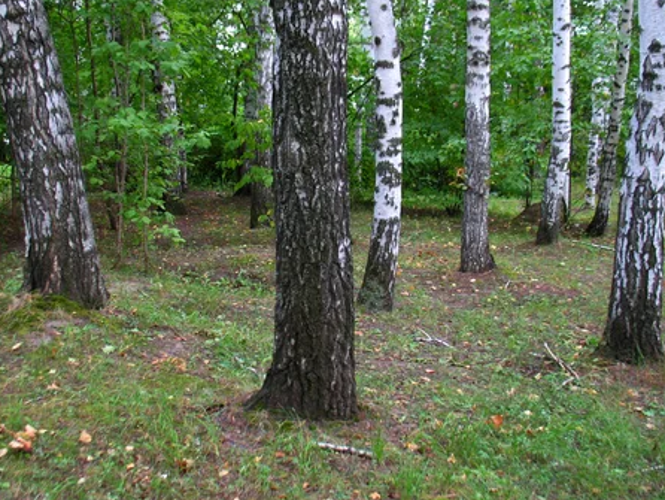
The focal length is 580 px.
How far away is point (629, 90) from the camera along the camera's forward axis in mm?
15000

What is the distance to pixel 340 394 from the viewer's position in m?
3.77

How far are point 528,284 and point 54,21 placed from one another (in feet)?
26.4

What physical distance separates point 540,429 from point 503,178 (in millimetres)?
10685

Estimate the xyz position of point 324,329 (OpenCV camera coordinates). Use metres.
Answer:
(-0.05, 0.48, 3.57)

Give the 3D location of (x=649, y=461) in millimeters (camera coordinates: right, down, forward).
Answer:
(2000, 1337, 3852)

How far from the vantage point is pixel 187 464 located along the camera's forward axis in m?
3.14

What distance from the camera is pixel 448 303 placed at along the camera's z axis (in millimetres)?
7951

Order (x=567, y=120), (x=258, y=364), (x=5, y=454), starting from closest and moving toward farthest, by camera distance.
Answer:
(x=5, y=454)
(x=258, y=364)
(x=567, y=120)

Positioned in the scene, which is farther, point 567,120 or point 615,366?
point 567,120

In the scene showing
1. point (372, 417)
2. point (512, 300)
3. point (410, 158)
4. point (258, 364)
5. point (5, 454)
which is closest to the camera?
point (5, 454)

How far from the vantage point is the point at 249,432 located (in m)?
3.58

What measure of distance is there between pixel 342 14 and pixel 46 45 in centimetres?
305

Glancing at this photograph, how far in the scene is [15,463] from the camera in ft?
9.86

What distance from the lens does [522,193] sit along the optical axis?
15117 millimetres

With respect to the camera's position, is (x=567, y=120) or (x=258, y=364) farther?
(x=567, y=120)

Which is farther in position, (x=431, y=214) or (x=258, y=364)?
(x=431, y=214)

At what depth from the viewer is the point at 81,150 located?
7.96 meters

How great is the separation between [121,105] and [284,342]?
15.5 ft

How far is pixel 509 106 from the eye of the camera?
1394 cm

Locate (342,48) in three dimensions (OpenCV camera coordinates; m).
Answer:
(0.05, -1.16, 3.31)

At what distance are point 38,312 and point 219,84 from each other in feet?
37.1

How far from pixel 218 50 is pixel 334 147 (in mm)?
9707
